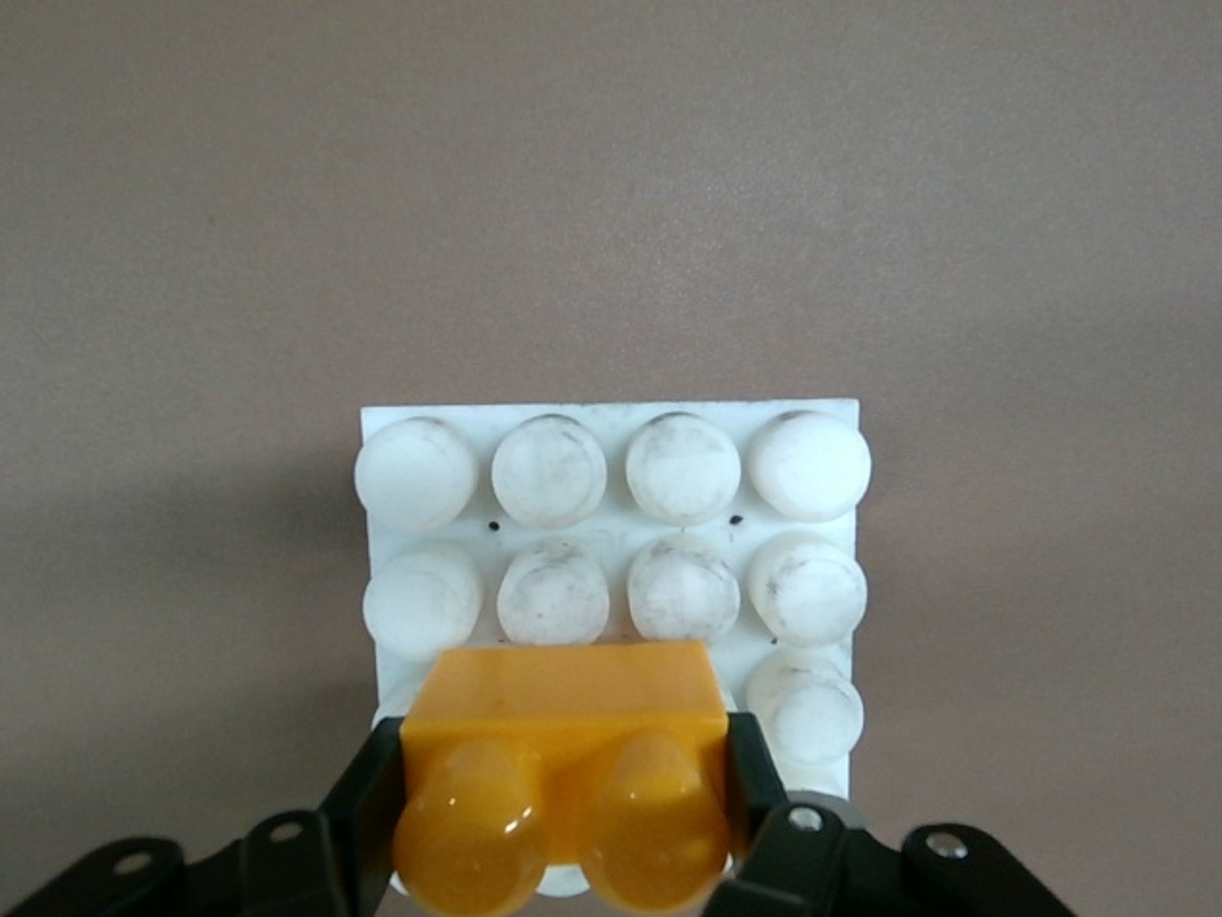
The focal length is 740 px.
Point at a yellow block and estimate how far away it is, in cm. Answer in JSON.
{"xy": [566, 774], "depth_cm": 13.9}
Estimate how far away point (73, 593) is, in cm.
19.4
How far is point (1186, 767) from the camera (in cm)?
21.3
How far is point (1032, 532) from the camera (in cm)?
20.2
